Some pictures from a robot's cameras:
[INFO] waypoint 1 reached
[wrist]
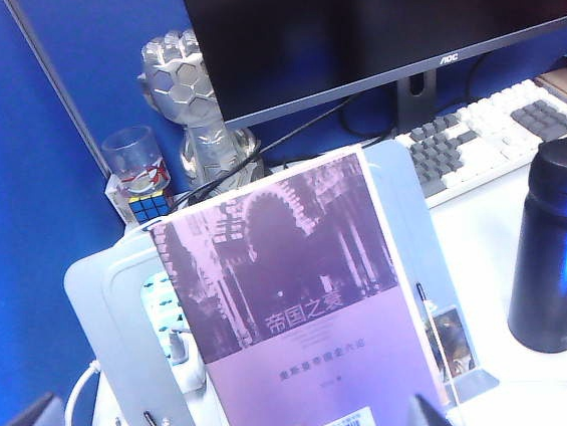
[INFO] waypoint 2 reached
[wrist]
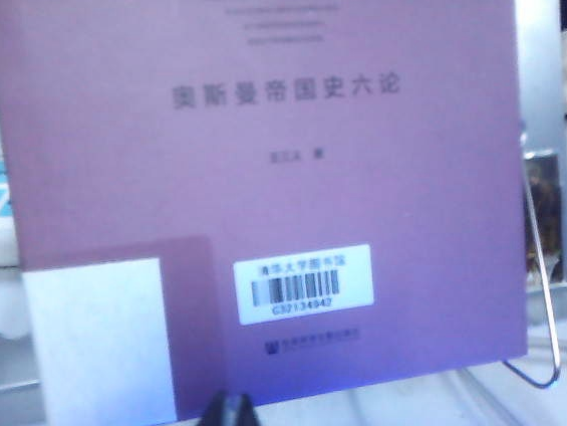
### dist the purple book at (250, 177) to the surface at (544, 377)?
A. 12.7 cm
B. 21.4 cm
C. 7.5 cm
B

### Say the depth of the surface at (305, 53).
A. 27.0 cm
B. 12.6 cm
B

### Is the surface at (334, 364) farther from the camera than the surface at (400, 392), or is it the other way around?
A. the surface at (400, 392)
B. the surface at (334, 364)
A

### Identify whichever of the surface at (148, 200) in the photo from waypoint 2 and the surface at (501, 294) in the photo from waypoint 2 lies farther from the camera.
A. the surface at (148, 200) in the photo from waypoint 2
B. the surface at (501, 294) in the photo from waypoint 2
B

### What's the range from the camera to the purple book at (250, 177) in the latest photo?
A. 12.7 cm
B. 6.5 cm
A

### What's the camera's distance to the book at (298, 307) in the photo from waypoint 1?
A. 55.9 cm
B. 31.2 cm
B

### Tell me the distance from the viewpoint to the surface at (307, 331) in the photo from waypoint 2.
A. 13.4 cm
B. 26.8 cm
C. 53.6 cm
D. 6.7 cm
A

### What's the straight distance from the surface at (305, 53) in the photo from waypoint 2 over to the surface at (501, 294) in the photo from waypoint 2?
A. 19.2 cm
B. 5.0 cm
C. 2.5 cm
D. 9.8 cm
D

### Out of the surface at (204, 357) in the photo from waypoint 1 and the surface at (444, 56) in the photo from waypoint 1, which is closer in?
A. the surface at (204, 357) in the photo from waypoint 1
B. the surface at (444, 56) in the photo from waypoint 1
A

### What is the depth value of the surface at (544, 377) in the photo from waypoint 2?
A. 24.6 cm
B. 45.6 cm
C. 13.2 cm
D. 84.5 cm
A

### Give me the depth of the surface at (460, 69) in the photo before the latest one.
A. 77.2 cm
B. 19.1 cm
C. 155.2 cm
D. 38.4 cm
A

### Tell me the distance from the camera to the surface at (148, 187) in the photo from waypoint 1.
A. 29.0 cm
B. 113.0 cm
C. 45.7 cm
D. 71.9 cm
D

